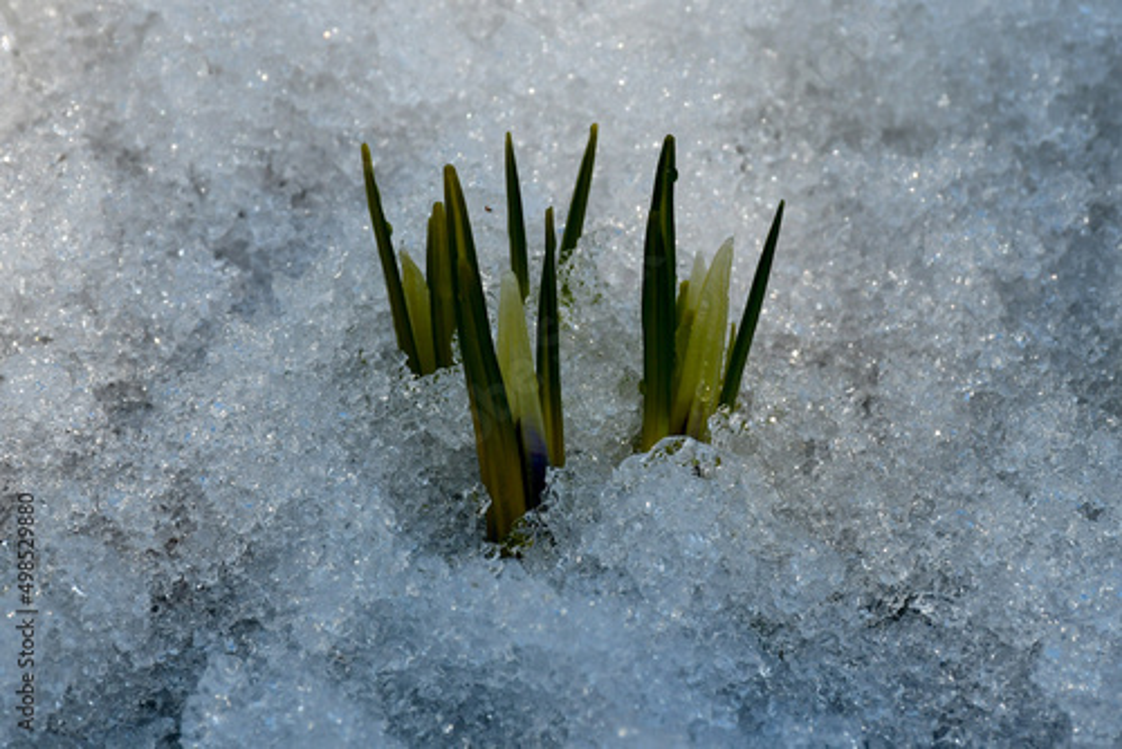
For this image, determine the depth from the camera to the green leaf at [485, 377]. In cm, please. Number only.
30.9
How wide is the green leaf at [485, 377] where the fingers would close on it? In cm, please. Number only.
0.7
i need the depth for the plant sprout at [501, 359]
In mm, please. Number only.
314
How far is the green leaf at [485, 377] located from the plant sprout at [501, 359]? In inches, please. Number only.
0.3
